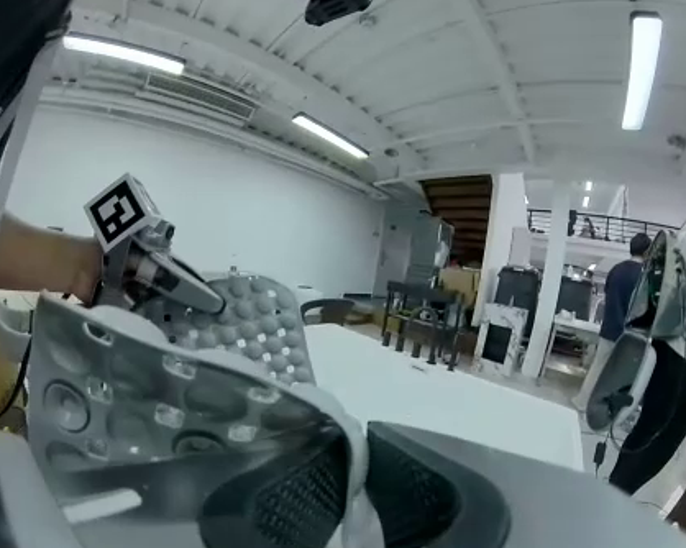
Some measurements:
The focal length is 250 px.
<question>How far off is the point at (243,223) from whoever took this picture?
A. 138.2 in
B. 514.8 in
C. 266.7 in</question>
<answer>A</answer>
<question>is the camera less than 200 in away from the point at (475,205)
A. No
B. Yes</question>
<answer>B</answer>
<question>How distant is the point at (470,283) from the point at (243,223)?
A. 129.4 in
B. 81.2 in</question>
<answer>A</answer>
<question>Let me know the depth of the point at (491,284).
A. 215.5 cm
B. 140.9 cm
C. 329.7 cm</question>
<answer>C</answer>
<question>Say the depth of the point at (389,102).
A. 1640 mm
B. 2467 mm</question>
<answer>B</answer>
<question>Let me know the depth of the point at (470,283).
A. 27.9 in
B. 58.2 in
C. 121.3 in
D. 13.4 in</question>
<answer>C</answer>
